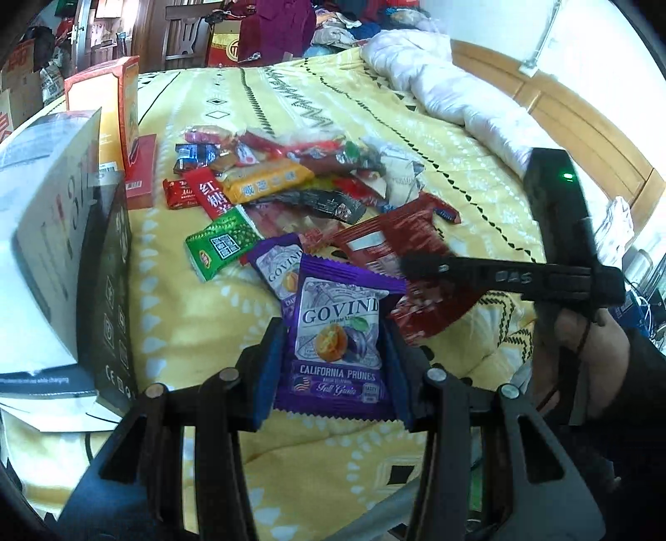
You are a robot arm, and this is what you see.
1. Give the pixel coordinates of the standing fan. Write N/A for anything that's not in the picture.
N/A
2. what is distance of the green packet at [221, 246] to the camera
I need it in millimeters. Just the number. Write N/A for anything that's not in the picture.
202
3. which of the surface at [141, 124] and the surface at [294, 275] does the camera see from farther away
surface at [141, 124]
